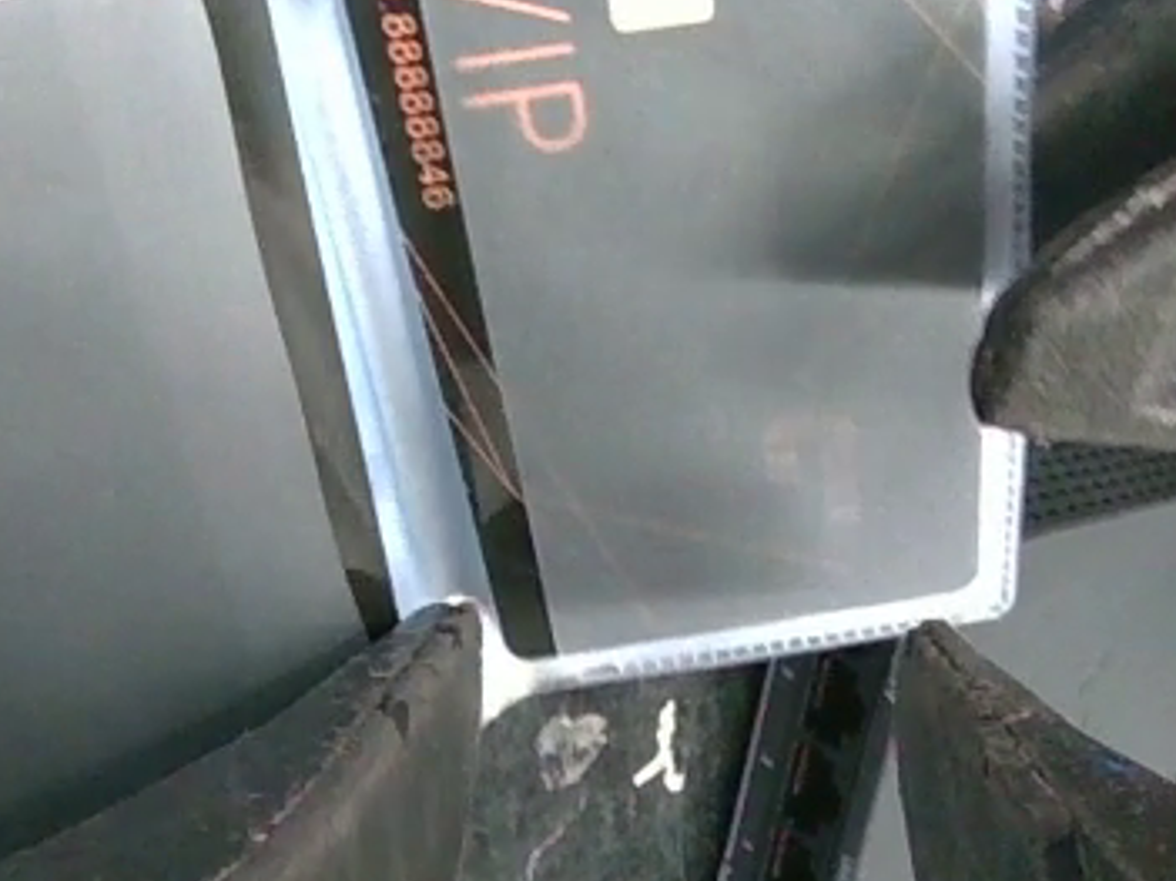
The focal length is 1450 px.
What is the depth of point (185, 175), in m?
0.10
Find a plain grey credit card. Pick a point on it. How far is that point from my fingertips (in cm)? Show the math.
Where the fingertips would meet: pixel (681, 648), depth: about 14.9 cm
Plain grey credit card: pixel (675, 18), depth: about 11.7 cm
Forward = object depth - fingertip depth = 11.7 - 14.9 = -3.2 cm
Right of the fingertips: about 0.0 cm
Down from the fingertips: about -5.5 cm
Distance = sqrt(forward^2 + right^2 + down^2) = sqrt((-3.2)^2 + 0.0^2 + (-5.5)^2) = 6.4 cm
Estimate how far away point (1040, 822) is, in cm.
9.0
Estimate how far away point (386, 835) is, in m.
0.11
